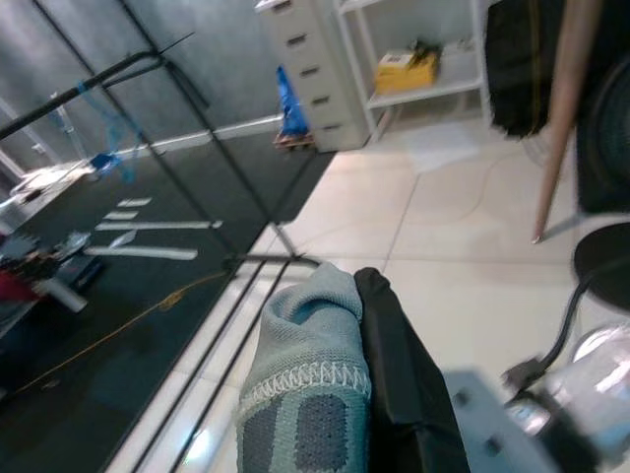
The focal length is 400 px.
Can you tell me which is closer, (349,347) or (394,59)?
(349,347)

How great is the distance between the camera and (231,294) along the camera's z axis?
144.6 cm

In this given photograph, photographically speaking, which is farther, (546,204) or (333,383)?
(546,204)

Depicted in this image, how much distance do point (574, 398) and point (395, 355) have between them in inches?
9.10

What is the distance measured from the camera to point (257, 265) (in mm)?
1489

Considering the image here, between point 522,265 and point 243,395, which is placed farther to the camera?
point 522,265

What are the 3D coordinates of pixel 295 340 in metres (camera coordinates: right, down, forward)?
(-0.004, 0.020, 0.074)

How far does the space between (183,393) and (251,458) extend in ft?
4.20

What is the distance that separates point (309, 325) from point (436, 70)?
1.85 m

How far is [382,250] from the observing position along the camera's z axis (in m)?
1.34

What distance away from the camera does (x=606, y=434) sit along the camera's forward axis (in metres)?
0.23

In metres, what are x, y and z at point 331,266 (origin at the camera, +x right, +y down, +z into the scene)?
(0.003, 0.008, 0.102)

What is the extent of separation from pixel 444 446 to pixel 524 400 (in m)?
0.24

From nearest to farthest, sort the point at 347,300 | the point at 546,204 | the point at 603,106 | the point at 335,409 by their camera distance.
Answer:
the point at 335,409 → the point at 347,300 → the point at 603,106 → the point at 546,204

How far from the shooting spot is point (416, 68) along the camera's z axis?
1.67 m

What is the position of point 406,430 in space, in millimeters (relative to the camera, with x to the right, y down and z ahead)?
(14, 31, 63)

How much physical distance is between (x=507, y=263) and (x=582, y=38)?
582 millimetres

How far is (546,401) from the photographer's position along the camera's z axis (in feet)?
0.81

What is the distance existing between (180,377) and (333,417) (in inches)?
52.70

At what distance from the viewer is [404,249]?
1.31m

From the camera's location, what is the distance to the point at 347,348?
71mm

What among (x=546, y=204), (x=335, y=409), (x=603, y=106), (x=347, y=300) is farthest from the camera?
(x=546, y=204)

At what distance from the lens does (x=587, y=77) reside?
0.96 meters
